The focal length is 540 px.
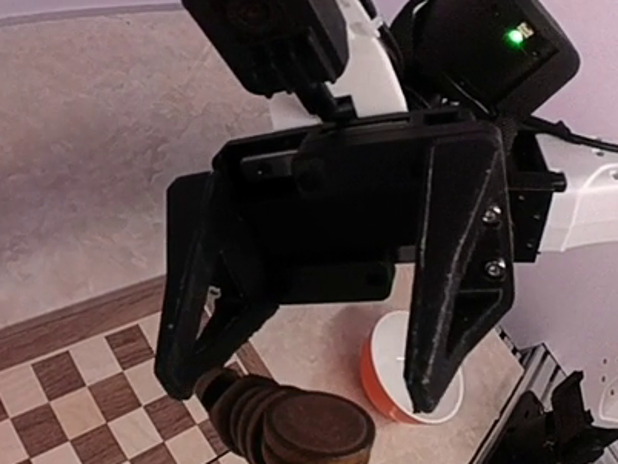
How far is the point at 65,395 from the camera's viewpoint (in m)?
0.33

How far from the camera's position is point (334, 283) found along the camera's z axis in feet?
0.67

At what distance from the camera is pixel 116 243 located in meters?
0.46

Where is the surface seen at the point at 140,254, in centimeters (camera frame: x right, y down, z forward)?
(-14.9, 1.9, 46.7)

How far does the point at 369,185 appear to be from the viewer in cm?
17.9

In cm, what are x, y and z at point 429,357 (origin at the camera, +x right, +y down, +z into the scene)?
(2.9, 3.0, 12.7)

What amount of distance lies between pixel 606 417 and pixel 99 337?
1.559 ft

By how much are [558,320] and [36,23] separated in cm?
81.0

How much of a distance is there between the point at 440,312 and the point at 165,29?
2.222ft

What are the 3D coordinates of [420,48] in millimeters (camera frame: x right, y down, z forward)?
(51, -84, 235)

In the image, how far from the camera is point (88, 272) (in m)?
0.43

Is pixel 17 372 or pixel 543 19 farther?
pixel 17 372

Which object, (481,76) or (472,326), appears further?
(481,76)

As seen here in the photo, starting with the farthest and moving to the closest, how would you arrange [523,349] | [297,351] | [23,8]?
[523,349] → [23,8] → [297,351]

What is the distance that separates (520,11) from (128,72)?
0.51 m

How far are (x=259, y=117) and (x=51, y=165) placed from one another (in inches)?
11.51

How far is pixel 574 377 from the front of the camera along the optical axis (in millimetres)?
531

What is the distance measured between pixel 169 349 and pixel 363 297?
0.256ft

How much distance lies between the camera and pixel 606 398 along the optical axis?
0.47m

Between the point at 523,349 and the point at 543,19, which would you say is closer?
the point at 543,19

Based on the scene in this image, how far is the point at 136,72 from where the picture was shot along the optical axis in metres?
0.61

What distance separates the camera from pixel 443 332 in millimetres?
131

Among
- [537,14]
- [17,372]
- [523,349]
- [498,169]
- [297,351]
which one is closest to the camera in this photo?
[498,169]
